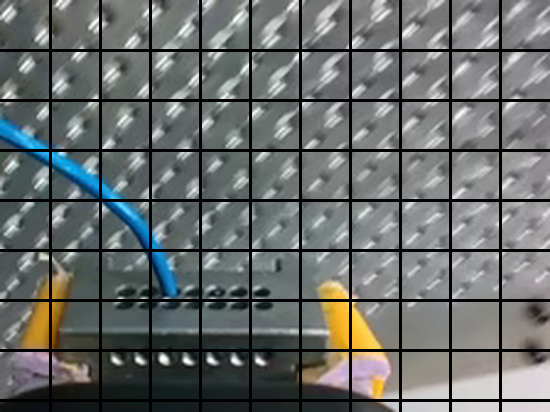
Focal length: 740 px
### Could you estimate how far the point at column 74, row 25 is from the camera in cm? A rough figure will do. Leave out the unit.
26

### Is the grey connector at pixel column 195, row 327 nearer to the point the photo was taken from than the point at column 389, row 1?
yes

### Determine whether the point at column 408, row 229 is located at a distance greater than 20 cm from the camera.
yes

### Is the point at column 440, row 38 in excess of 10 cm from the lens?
yes

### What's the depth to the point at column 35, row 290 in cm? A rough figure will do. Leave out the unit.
33

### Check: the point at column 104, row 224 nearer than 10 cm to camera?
no

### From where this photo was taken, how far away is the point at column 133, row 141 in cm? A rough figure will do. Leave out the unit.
29

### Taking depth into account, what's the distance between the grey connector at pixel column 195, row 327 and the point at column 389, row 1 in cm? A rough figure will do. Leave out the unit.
19

